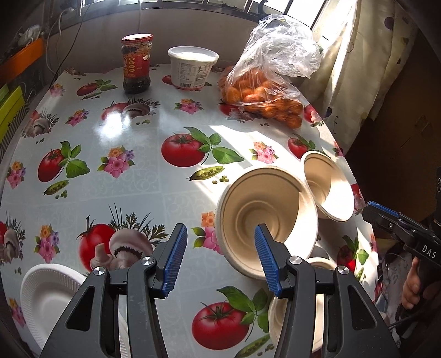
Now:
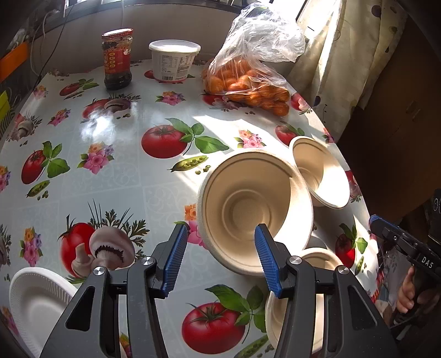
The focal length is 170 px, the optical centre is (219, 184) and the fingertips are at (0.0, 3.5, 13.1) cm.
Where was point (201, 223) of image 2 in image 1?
[218, 231]
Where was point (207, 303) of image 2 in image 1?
[217, 302]
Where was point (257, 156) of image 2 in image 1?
[271, 171]
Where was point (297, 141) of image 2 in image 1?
[308, 156]
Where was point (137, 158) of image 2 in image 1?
[157, 165]
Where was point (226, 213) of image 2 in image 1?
[239, 221]
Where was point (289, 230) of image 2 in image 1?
[295, 240]
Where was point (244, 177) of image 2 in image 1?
[258, 190]
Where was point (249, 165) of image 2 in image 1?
[263, 179]
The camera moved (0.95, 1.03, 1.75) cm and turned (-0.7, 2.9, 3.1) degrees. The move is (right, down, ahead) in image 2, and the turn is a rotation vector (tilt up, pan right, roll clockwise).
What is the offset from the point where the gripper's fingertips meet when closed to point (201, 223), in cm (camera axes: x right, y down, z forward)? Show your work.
In image 1: (218, 231)
Lens distortion: too large to triangulate
Depth ≈ 14.0 cm
Right of the camera = (x - centre x) × depth / focal length = (201 - 219) × 14.0 / 170 = -1.5 cm
Down from the camera = (y - centre y) × depth / focal length = (223 - 184) × 14.0 / 170 = 3.2 cm
From the fingertips = (right, down, depth) - fingertips = (-1.5, 3.2, 14.0) - (0.0, 3.5, 13.1) = (-1.5, -0.3, 0.9) cm
Between the fingers? maybe
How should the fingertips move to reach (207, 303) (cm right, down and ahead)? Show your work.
In image 1: (217, 302)
Lens distortion: too large to triangulate
Depth ≈ 14.6 cm
Right of the camera ≈ -1.2 cm
Down from the camera ≈ 12.4 cm
From the fingertips = (right, down, depth) - fingertips = (-1.2, 12.4, 14.6) - (0.0, 3.5, 13.1) = (-1.2, 8.9, 1.5) cm
Between the fingers? no
